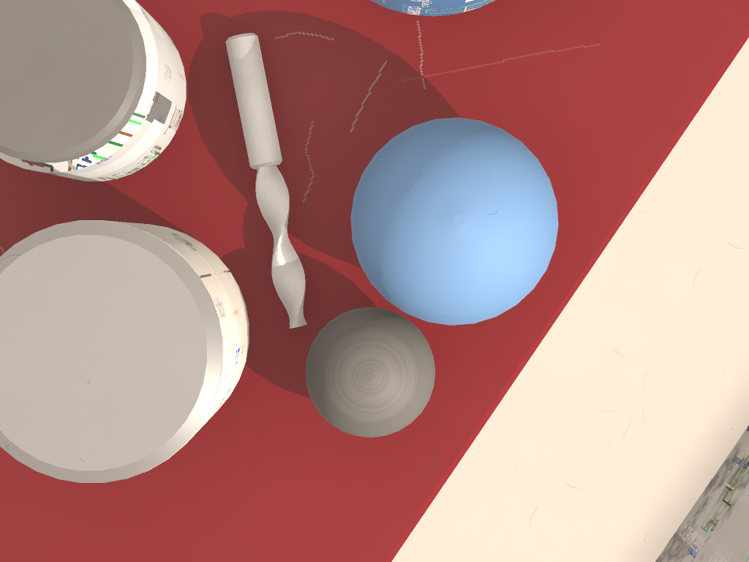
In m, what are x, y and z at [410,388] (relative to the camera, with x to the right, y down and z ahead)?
(0.012, 0.035, 0.555)

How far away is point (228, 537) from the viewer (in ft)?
1.949

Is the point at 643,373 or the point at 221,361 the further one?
the point at 643,373

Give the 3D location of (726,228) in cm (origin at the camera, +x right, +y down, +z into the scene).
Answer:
(30.8, -4.6, 151.6)

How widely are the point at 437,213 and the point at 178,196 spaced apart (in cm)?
10.9

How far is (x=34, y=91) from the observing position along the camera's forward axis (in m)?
0.489

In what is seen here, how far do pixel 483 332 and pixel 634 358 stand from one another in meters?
0.947

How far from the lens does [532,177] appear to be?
1.767ft

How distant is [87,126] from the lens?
0.489m

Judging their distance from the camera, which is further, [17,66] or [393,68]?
[393,68]

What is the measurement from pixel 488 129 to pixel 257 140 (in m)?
0.083

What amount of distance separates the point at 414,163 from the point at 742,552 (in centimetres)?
85.5

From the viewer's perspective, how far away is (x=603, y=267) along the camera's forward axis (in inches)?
59.72

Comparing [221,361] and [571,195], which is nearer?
[221,361]

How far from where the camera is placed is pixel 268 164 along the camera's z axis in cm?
58.1

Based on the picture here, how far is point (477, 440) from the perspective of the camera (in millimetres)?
1520

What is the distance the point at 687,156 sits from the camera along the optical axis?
1.515 meters
